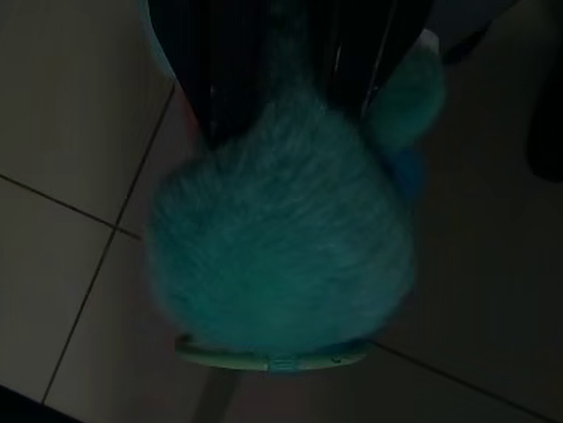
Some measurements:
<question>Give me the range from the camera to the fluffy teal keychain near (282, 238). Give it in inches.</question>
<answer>3.5 in</answer>
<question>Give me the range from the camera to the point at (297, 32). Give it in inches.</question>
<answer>3.5 in</answer>
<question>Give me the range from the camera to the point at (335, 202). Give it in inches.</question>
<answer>3.5 in</answer>
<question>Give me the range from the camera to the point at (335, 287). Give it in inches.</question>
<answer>4.0 in</answer>
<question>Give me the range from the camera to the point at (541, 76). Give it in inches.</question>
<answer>27.6 in</answer>
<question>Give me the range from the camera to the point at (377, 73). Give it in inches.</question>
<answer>3.5 in</answer>
